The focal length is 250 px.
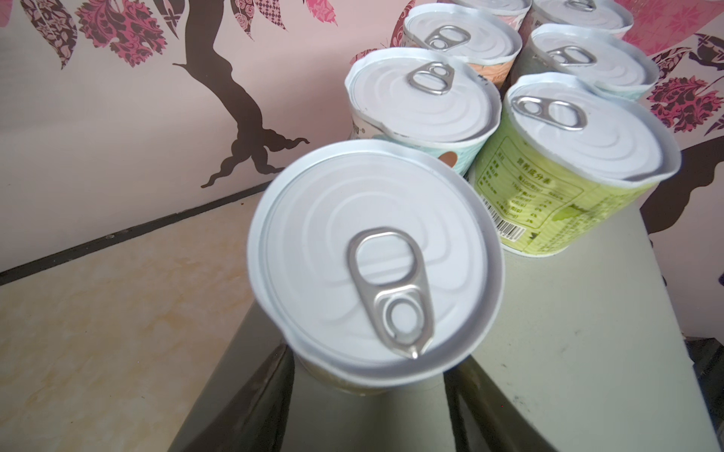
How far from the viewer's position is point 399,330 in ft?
0.204

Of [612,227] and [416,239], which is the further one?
[612,227]

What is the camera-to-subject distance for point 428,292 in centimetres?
6.8

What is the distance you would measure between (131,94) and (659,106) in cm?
88.4

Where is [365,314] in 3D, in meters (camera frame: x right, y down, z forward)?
(0.000, 0.024, 0.064)

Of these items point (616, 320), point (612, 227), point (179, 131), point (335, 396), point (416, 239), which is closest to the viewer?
point (416, 239)

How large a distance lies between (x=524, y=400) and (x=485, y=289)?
2.99 inches

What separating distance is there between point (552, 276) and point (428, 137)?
0.354 ft

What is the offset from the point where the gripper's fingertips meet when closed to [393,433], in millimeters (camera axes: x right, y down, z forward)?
(11, 29, 5)

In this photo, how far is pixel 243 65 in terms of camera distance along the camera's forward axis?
0.444m

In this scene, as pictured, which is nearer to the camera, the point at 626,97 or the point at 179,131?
the point at 626,97

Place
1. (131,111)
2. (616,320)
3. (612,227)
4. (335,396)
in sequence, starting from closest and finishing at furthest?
(335,396)
(616,320)
(612,227)
(131,111)

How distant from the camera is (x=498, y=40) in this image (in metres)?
0.162

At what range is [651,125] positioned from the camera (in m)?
0.123

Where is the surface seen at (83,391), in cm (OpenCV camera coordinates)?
(-41.4, 24.1, 37.1)

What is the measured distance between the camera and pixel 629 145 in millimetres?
114

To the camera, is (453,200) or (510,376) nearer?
(453,200)

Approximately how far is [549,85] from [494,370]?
13.9cm

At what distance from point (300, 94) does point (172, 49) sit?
21.8cm

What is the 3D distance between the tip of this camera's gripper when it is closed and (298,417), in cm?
3.6

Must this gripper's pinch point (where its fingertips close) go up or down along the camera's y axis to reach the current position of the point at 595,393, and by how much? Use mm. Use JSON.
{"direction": "down", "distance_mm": 24}

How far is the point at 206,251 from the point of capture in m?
0.500

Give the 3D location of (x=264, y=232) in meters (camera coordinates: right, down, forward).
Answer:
(-0.030, 0.005, 0.074)

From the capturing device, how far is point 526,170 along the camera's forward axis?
0.117 metres

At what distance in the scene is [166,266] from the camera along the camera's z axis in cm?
47.6

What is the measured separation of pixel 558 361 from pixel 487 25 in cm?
19.3

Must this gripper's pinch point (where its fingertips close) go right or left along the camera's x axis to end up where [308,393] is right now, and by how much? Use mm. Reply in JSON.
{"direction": "left", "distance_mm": 23}
